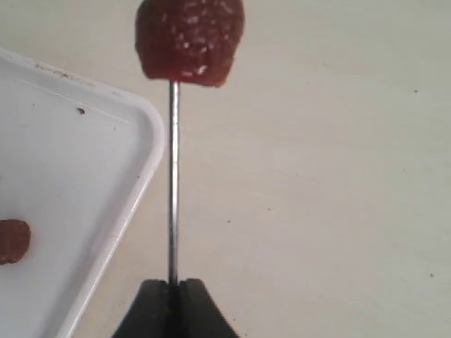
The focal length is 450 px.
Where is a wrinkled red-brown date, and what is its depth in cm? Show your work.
Pixel: (189, 25)
Edges: (136, 35), (241, 35)
Apparent span = 241 - 136 = 105 px
Actual span ≈ 2.3 cm
Distance = focal length · actual span / apparent span = 450 · 2.3 / 105 = 9.9 cm
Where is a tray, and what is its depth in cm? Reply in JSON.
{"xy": [13, 136], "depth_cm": 29.4}
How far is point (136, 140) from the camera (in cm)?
25.9
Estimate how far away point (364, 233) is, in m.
0.204
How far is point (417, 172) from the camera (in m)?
0.203
